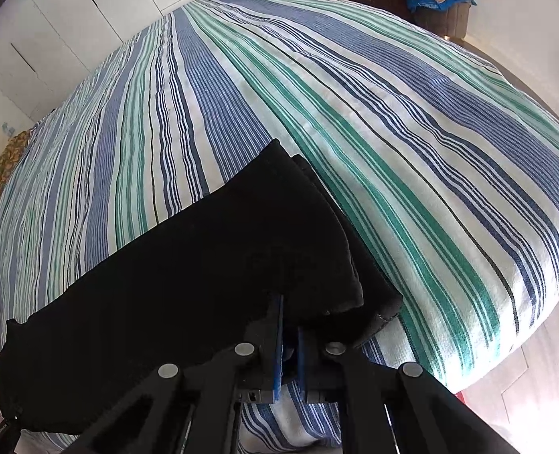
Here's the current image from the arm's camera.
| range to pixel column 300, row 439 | 4in |
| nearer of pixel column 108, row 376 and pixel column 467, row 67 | pixel column 108, row 376 |
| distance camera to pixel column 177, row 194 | 8in |
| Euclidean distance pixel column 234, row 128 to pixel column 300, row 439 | 10in |
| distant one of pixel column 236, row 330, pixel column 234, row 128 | pixel column 234, row 128 |
